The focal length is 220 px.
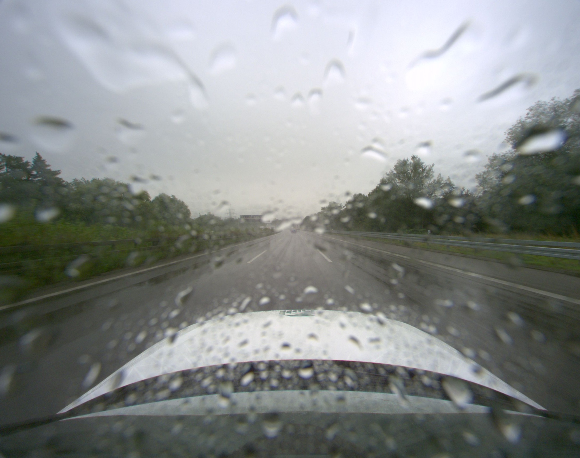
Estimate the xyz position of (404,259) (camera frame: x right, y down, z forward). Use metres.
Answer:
(5.12, 1.44, 10.11)

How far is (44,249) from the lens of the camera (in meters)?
6.43

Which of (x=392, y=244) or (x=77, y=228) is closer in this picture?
(x=77, y=228)

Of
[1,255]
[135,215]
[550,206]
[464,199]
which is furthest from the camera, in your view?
[135,215]

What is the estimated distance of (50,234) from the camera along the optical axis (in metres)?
6.40

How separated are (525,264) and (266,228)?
52.5 m

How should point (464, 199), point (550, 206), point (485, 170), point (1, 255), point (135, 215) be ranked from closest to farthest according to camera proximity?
1. point (1, 255)
2. point (550, 206)
3. point (485, 170)
4. point (464, 199)
5. point (135, 215)

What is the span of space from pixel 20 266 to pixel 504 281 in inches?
514

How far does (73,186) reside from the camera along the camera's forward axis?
170ft

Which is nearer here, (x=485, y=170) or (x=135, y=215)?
(x=485, y=170)

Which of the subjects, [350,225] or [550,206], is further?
[350,225]

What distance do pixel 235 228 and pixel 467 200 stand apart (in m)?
32.5

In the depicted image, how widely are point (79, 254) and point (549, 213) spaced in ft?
95.0

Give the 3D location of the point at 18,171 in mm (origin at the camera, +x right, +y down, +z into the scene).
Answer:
(-52805, -10723, 41644)

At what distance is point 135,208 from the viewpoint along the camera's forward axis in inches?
1892

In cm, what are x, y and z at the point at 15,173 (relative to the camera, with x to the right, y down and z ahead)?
(-5314, -1029, 4143)

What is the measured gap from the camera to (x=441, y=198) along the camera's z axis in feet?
109

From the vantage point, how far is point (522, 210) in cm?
1934

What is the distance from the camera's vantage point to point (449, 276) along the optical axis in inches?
256

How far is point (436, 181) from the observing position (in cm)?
3682

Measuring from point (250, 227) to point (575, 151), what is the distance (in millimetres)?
34791

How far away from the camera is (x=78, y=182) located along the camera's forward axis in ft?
174

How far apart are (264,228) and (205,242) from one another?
41.5 metres
